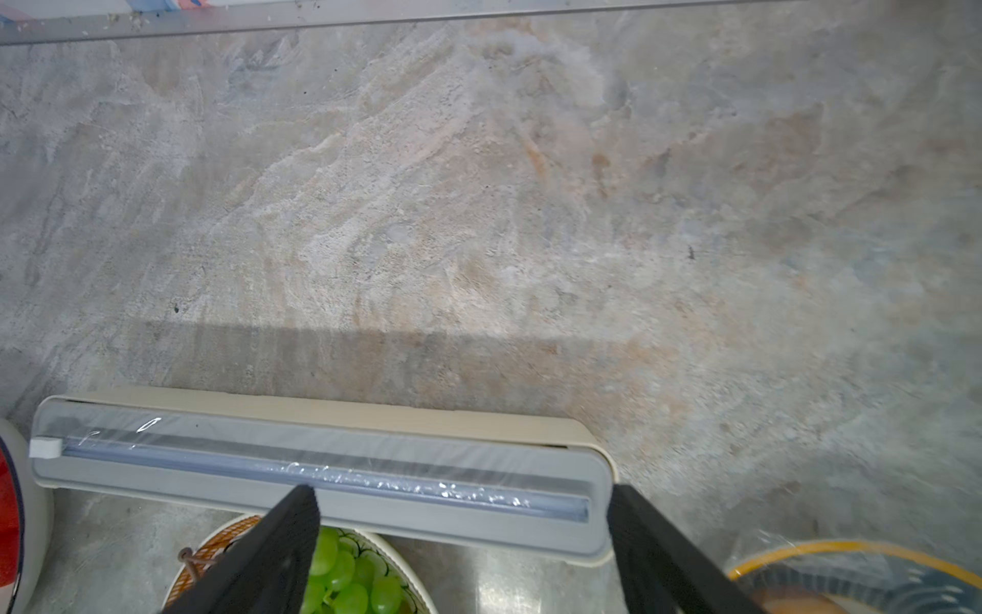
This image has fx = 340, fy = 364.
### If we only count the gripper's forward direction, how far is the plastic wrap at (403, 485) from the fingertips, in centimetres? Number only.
5.9

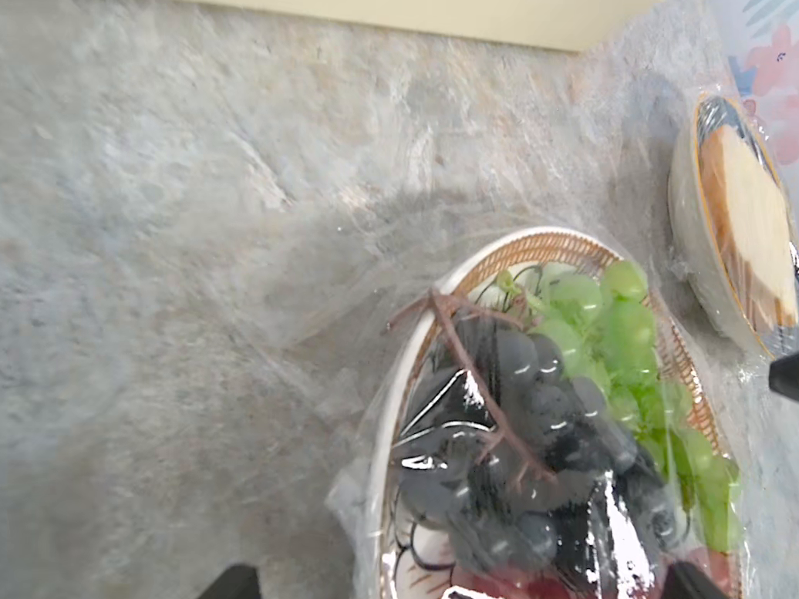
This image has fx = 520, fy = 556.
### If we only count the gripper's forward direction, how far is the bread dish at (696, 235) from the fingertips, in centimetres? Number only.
24.6

